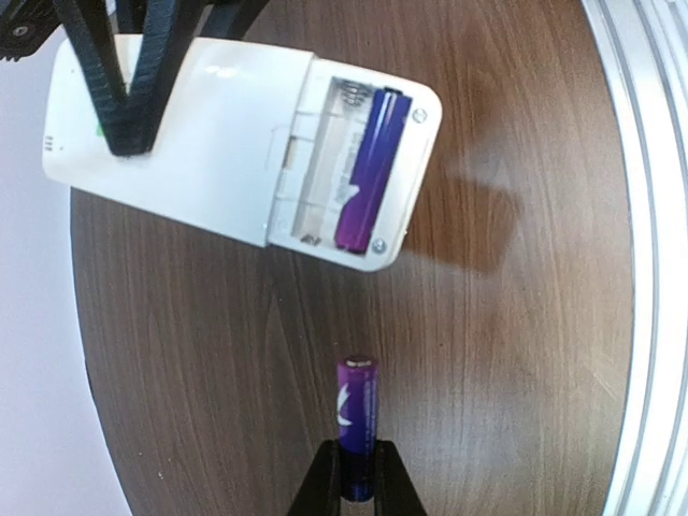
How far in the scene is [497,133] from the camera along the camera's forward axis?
21.5 cm

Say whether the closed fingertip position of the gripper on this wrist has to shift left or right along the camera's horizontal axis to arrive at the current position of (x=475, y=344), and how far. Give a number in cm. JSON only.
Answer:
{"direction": "right", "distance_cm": 8.2}

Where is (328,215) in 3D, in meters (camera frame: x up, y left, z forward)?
(0.015, 0.007, 0.100)

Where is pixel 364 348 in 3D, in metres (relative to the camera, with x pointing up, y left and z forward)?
(-0.059, -0.009, 0.265)

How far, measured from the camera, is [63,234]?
0.482 m

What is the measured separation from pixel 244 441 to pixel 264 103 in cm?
33.7

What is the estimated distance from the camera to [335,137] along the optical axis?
0.306 ft

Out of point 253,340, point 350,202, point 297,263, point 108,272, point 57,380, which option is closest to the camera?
point 350,202

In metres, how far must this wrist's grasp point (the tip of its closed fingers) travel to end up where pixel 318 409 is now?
0.206

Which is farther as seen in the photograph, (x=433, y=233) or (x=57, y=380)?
(x=57, y=380)

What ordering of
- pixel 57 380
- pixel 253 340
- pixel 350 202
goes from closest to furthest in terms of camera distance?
pixel 350 202 → pixel 253 340 → pixel 57 380

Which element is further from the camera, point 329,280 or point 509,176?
point 329,280

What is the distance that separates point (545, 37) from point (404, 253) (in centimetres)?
18.8

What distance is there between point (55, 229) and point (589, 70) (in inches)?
28.65

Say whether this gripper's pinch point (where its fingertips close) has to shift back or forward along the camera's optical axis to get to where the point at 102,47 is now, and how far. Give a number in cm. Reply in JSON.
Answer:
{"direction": "back", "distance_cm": 1.7}

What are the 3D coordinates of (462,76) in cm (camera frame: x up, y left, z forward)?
(13.4, -7.6, 22.0)

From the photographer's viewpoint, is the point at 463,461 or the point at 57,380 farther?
the point at 57,380

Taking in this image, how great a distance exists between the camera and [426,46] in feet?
0.748

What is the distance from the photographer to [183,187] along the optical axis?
9.6 centimetres

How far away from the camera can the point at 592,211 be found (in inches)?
7.62

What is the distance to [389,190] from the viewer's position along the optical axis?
0.092 metres

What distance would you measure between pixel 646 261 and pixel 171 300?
42.3 centimetres

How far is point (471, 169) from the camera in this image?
0.224m

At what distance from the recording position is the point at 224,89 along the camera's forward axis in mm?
85

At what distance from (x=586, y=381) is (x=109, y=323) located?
54.6cm

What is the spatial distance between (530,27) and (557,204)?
0.130m

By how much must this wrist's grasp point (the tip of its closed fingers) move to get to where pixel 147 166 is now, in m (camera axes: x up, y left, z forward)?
(0.084, 0.063, 0.001)
